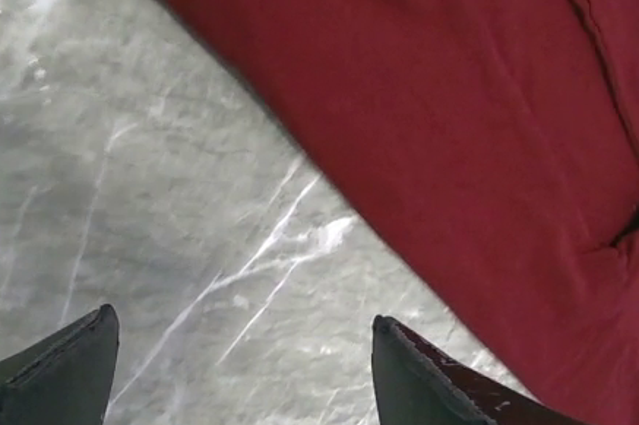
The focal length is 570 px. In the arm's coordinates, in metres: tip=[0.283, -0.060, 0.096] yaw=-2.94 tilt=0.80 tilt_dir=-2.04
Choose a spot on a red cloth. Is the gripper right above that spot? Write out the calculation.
Red cloth: at (499, 72)
Spot straight below the gripper: (131, 249)
Error right in the picture ~ 0.190 m
Error up in the picture ~ 0.069 m
Picture right, in the arm's axes = (cos(yaw), sin(yaw)) = (cos(-2.94), sin(-2.94)) = (-0.980, -0.200)
Picture up, in the arm's axes = (-sin(yaw), cos(yaw)) = (0.200, -0.980)
Move = error right * picture right + error up * picture up = 0.190 * (-0.980, -0.200) + 0.069 * (0.200, -0.980) = (-0.172, -0.106) m
New position = tip + move = (0.283, -0.060) + (-0.172, -0.106) = (0.111, -0.166) m
Distance to move = sqrt((-0.172)**2 + (-0.106)**2) = 0.202 m
Lined up (within 0.02 m)? 0.202 >= 0.02, so no
